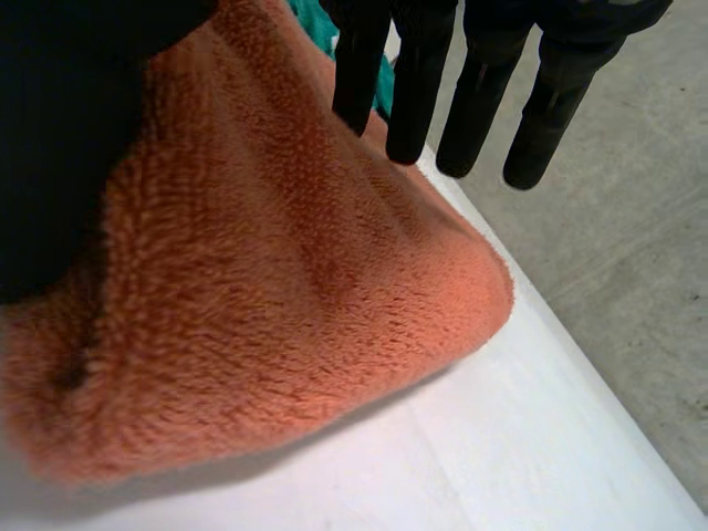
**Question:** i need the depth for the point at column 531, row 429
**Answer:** 0.245 m

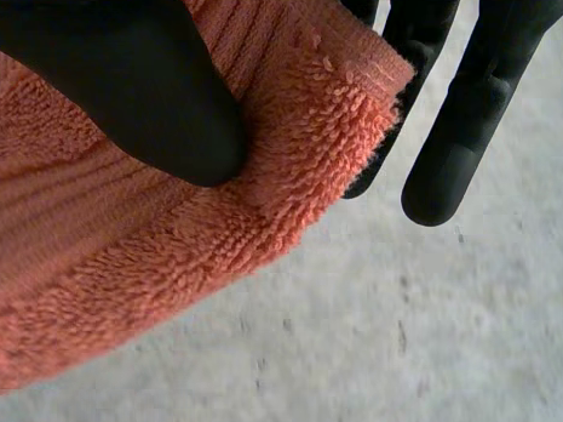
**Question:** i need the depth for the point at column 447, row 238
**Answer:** 0.692 m

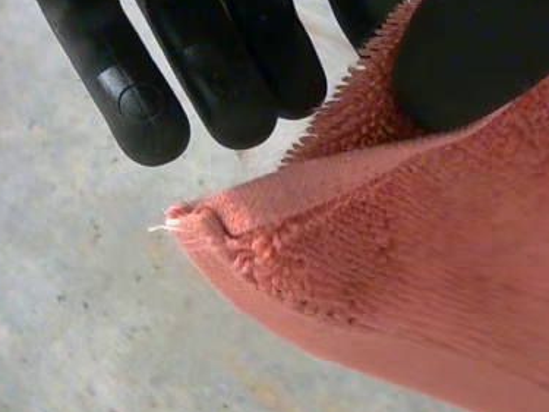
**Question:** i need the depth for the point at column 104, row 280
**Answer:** 0.657 m

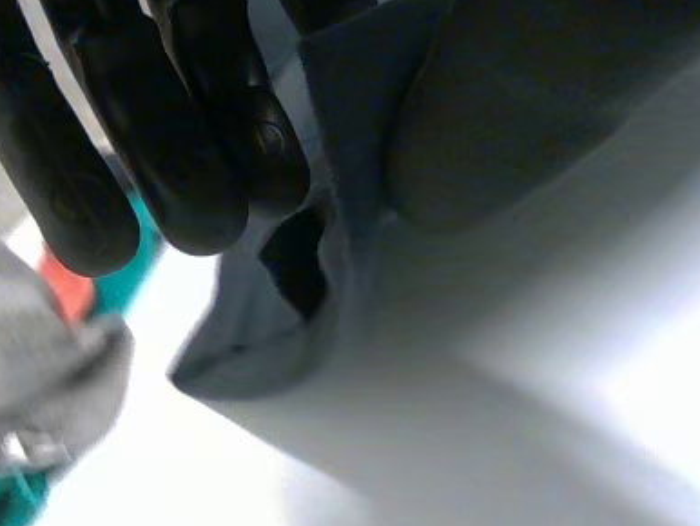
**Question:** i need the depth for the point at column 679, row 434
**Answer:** 0.201 m

